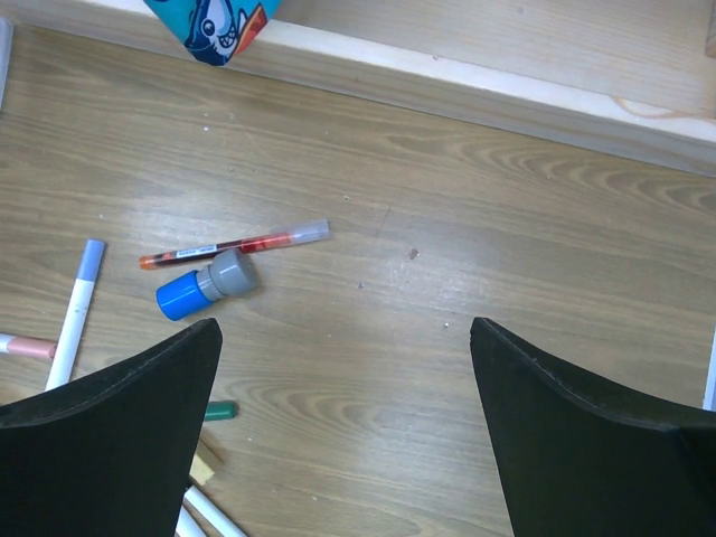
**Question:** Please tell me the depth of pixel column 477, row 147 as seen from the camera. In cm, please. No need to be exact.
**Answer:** 34 centimetres.

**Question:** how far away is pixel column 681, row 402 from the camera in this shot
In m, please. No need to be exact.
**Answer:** 0.34 metres.

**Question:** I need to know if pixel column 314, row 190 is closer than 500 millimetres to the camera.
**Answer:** Yes.

